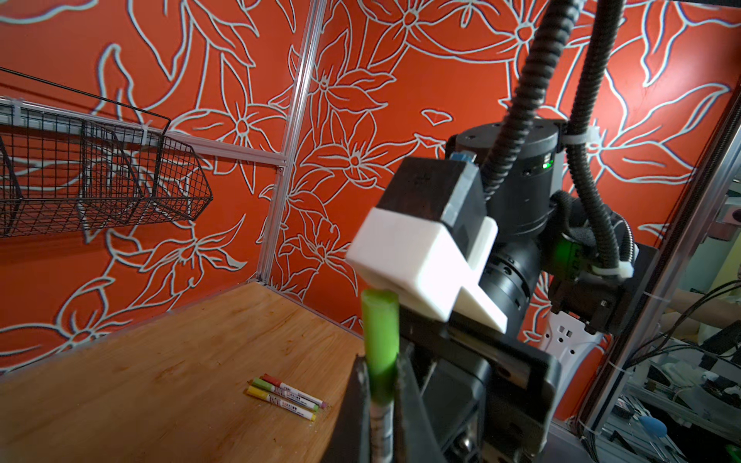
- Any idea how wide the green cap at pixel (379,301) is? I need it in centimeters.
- 1.1cm
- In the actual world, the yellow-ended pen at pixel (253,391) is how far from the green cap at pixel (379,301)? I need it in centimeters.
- 55.9cm
